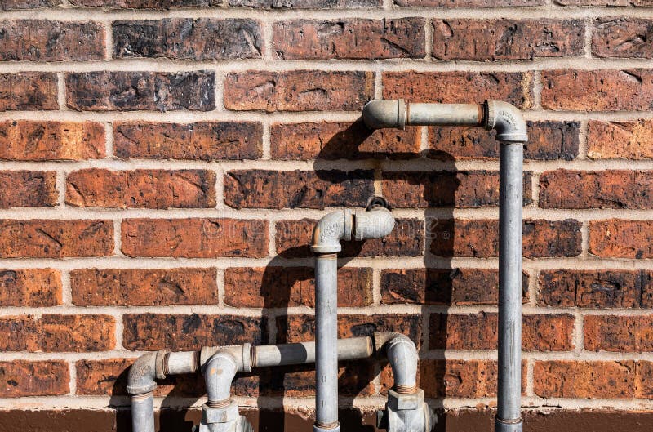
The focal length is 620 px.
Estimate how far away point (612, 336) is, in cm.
82.8
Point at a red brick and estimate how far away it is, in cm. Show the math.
Location: (489, 245)
Endpoints: (428, 235), (580, 238)
Size in pixels = sqrt((580 - 428)**2 + (238 - 235)**2) = 152 px
Real size ~ 20.2 cm
Distance = focal length * real size / size in pixels = 620 * 20.2 / 152 = 82.4 cm
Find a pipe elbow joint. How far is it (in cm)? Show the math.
Location: (402, 363)
Endpoints: (397, 335), (408, 393)
Size in pixels = sqrt((408 - 397)**2 + (393 - 335)**2) = 59 px
Real size ~ 7.3 cm
Distance = focal length * real size / size in pixels = 620 * 7.3 / 59 = 76.7 cm
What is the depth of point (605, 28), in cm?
80.9
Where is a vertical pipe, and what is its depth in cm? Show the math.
Location: (511, 289)
Endpoints: (508, 429), (511, 144)
Size in pixels = sqrt((511 - 508)**2 + (429 - 144)**2) = 285 px
Real size ~ 35.2 cm
Distance = focal length * real size / size in pixels = 620 * 35.2 / 285 = 76.6 cm
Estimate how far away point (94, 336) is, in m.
0.83
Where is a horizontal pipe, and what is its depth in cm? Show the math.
Location: (308, 352)
Endpoints: (252, 357), (372, 346)
Size in pixels = sqrt((372 - 252)**2 + (357 - 346)**2) = 121 px
Real size ~ 15.7 cm
Distance = focal length * real size / size in pixels = 620 * 15.7 / 121 = 80.4 cm
